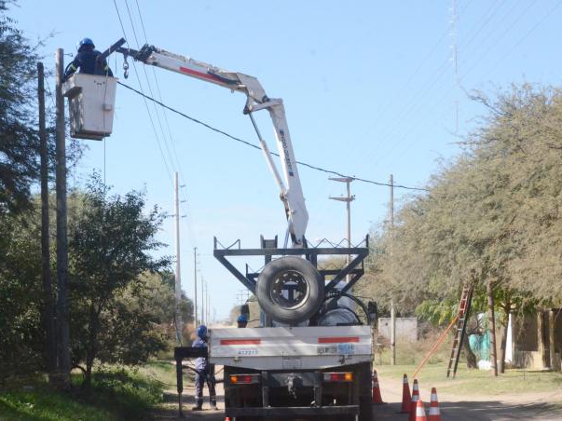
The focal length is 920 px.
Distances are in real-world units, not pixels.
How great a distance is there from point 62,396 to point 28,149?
4877mm

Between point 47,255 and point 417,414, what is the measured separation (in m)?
8.29

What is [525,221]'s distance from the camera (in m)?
20.1

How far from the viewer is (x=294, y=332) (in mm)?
13051

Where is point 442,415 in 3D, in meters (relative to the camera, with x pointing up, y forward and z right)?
(-4.02, 18.17, 3.15)

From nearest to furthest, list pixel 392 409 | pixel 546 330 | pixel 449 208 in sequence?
1. pixel 392 409
2. pixel 449 208
3. pixel 546 330

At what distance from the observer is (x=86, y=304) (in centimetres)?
1838

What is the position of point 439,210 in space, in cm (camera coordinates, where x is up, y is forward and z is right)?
(1, 2488, 424)

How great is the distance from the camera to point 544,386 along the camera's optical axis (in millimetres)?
25237

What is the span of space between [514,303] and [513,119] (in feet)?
35.9

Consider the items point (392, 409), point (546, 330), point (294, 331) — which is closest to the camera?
point (294, 331)

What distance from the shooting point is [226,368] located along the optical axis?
43.4 ft

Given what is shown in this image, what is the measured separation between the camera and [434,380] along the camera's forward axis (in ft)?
105

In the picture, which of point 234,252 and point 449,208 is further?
point 449,208

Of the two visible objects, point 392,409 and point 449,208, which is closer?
point 392,409

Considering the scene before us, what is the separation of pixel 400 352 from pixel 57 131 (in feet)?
109

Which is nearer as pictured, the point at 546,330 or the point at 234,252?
the point at 234,252

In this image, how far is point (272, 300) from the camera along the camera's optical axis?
13281 millimetres

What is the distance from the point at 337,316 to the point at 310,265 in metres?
2.70

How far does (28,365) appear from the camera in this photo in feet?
50.9

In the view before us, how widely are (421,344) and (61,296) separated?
3541 centimetres

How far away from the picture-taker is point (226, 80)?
1691cm

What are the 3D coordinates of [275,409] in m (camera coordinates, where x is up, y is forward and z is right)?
(-2.79, 12.91, -0.08)
